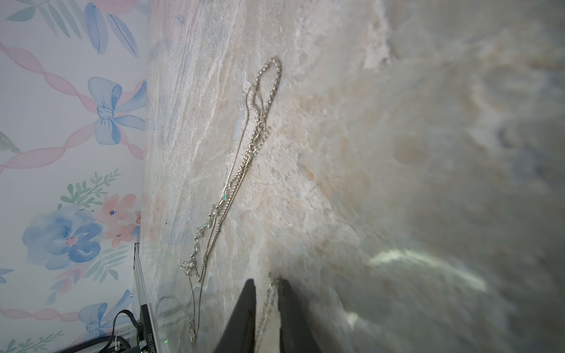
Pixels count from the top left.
1. please estimate depth for the spot at pixel (65,189)
(in centimetres) Round it.
~46 cm.
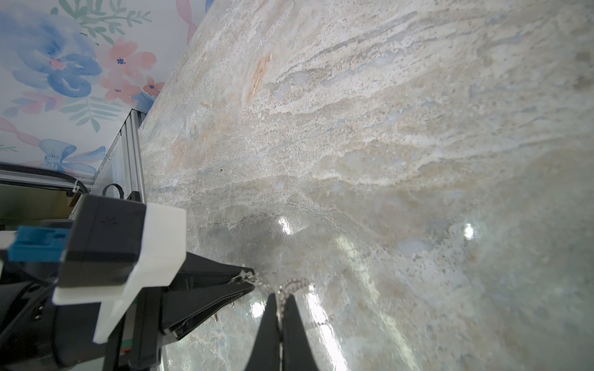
2. please estimate depth for the spot at pixel (40,87)
(in centimetres) Round it.
~40 cm.
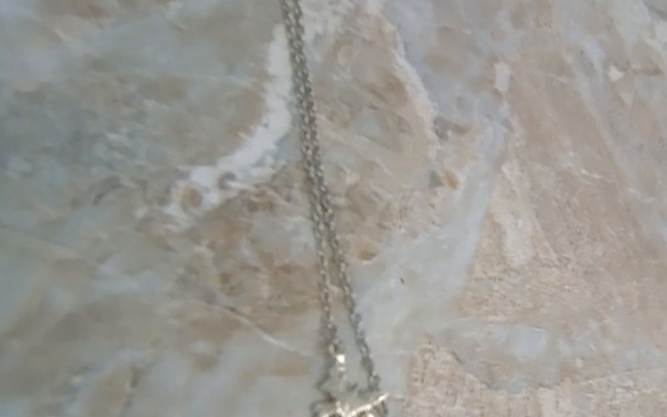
3. please estimate depth for the spot at pixel (365,141)
(in centimetres) Round it.
~13 cm.
